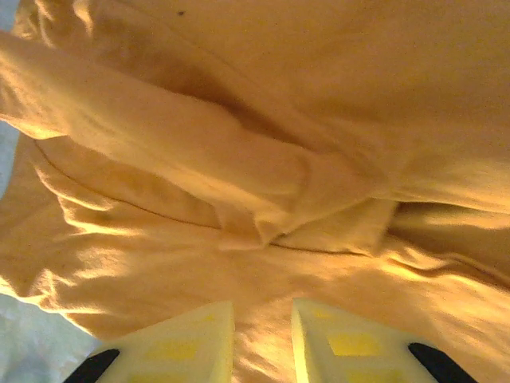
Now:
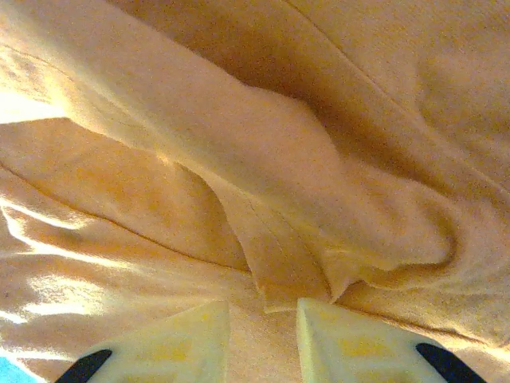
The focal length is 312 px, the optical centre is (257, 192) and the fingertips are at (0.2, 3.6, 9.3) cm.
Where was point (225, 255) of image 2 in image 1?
[201, 217]
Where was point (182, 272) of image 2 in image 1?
[175, 233]
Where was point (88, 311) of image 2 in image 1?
[117, 272]
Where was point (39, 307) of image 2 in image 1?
[84, 273]
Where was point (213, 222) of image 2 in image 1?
[194, 195]
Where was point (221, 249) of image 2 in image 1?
[198, 213]
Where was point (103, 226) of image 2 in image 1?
[124, 206]
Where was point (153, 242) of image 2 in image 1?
[156, 214]
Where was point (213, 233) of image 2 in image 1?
[193, 203]
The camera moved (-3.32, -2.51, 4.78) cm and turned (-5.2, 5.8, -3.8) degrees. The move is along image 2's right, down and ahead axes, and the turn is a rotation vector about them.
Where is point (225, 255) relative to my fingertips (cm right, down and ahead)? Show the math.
Same point in image 1: (201, 217)
Lens distortion: small
Without the rotation = (201, 217) rotated by (5.2, -5.8, 3.8) degrees = (167, 184)
Parallax in y = 184 - 255 = -71 px
Pixels from centre = 184 - 192 = -8 px
Depth = (focal length * move down - pixels from centre * move ahead) / parallax = (312 * (-2.51) - (-8) * 4.78) / (-71) = (-783.12 - (-38.24)) / (-71) = -744.88 / (-71) = 10.5 cm
Right of the camera = (x - centre x) * depth / focal length = (225 - 257) * 10.5 / 312 = -1.1 cm
Down from the camera = (y - centre y) * depth / focal length = (255 - 192) * 10.5 / 312 = 2.1 cm
From the fingertips = (right, down, depth) - fingertips = (-1.1, 2.1, 10.5) - (0.2, 3.6, 9.3) = (-1.3, -1.5, 1.2) cm
Between the fingers? no
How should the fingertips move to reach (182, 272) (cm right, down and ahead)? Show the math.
Same point in image 1: (175, 233)
Lens distortion: small
Without the rotation = (175, 233) rotated by (5.2, -5.8, 3.8) degrees = (139, 199)
Parallax in y = 199 - 272 = -73 px
Pixels from centre = 199 - 192 = 7 px
Depth = (focal length * move down - pixels from centre * move ahead) / parallax = (312 * (-2.51) - 7 * 4.78) / (-73) = (-783.12 - 33.46) / (-73) = -816.58 / (-73) = 11.2 cm
Right of the camera = (x - centre x) * depth / focal length = (182 - 257) * 11.2 / 312 = -2.7 cm
Down from the camera = (y - centre y) * depth / focal length = (272 - 192) * 11.2 / 312 = 2.9 cm
From the fingertips = (right, down, depth) - fingertips = (-2.7, 2.9, 11.2) - (0.2, 3.6, 9.3) = (-2.9, -0.7, 1.9) cm
Between the fingers? no
